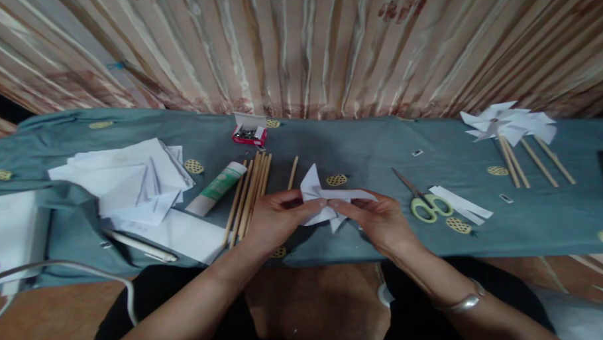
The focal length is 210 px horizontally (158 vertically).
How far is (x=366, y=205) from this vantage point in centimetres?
27.6

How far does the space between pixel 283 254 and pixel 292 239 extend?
0.03 metres

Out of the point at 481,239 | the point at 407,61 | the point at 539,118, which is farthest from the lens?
the point at 407,61

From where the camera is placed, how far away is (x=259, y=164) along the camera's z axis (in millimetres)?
372

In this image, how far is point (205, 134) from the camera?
1.346 feet

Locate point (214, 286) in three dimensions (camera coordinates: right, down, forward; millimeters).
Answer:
(-84, 149, 190)

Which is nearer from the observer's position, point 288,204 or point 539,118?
point 288,204

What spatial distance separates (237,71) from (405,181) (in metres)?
0.66

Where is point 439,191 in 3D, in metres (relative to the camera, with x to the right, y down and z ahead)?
(0.240, 0.051, 0.366)

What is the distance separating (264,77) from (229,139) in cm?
40.1

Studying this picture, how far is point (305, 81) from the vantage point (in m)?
0.67

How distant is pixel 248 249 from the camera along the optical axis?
0.703 ft

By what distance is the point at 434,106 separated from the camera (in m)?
0.78

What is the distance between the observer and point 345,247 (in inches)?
11.52

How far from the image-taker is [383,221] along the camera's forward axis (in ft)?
0.75

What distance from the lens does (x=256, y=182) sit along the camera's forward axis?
349mm

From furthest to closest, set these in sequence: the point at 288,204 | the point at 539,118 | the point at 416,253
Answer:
the point at 539,118 > the point at 288,204 > the point at 416,253

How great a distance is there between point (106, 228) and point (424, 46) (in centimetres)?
91.4

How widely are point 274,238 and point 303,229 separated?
3.76 inches

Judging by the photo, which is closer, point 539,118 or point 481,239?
point 481,239

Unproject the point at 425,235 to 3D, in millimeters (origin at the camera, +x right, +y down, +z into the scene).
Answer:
(192, 134, 315)

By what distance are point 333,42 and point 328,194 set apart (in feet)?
1.86

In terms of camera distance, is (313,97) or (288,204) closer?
(288,204)
